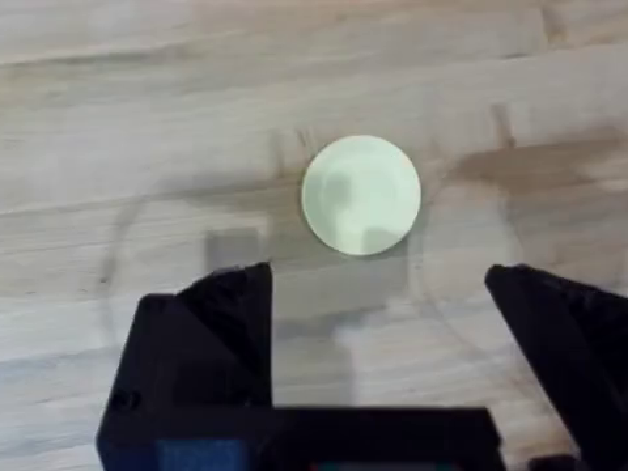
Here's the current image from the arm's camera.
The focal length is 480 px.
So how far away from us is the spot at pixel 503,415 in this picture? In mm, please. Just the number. 500
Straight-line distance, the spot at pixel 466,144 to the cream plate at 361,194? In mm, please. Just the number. 116
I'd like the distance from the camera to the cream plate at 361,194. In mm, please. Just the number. 469
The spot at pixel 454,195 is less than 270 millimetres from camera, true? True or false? false
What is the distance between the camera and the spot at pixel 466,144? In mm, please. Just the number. 487
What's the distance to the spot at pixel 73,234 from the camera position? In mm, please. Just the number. 434
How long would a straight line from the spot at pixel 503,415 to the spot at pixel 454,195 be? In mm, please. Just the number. 228
